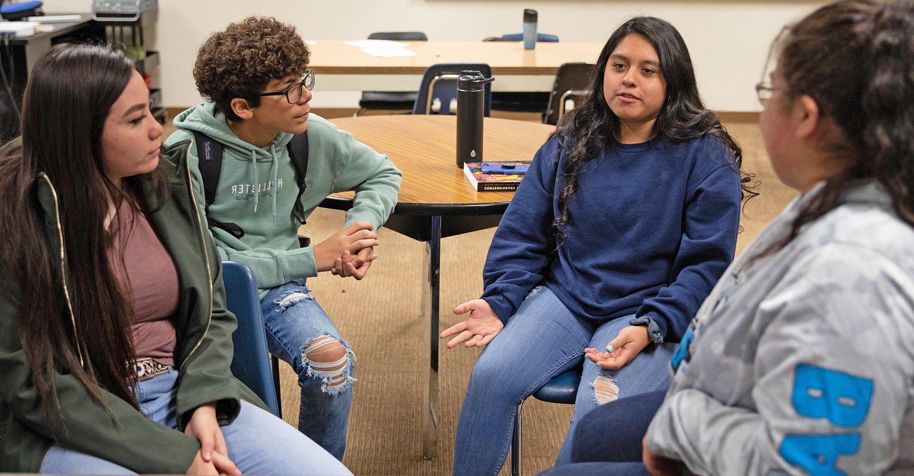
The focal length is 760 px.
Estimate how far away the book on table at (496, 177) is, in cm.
193.9
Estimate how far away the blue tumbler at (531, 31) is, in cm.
398.8
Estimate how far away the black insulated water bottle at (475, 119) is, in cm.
209.0
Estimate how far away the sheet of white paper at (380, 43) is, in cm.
404.3
